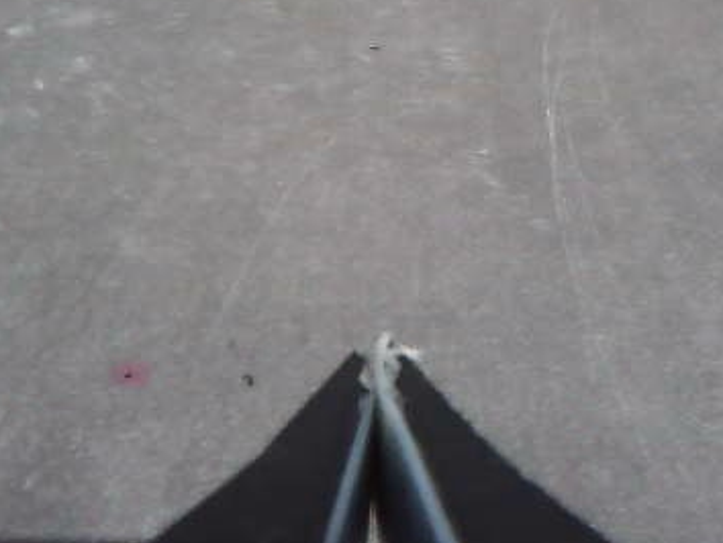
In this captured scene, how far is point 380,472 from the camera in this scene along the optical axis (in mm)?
117

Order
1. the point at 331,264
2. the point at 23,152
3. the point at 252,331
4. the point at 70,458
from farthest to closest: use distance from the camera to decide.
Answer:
the point at 23,152, the point at 331,264, the point at 252,331, the point at 70,458

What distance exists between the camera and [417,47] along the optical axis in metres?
0.491

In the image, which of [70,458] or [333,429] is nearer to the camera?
[333,429]

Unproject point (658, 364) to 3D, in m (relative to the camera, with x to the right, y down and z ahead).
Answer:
(0.098, 0.031, 0.306)

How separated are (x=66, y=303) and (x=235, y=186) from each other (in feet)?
0.293

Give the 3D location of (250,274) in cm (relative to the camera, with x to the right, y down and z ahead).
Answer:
(-4.0, 0.1, 33.2)

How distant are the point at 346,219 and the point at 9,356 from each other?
5.19 inches

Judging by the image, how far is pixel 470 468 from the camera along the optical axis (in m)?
0.096

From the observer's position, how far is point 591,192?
0.385 meters

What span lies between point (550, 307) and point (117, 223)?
16.5 centimetres

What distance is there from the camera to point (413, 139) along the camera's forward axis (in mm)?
414

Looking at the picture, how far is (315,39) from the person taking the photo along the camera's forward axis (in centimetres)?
49.3

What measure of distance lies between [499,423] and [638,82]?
0.260 meters

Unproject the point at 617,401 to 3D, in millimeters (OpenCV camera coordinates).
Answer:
(81, 41, 292)

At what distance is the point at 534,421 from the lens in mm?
284

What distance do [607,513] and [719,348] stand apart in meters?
0.086

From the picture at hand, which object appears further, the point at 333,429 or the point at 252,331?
the point at 252,331

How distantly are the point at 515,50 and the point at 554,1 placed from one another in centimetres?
8.3

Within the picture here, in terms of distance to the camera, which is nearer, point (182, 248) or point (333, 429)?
point (333, 429)

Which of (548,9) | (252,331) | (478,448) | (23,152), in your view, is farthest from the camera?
(548,9)

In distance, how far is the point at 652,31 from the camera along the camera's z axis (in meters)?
0.526

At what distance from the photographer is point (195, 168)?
1.264ft
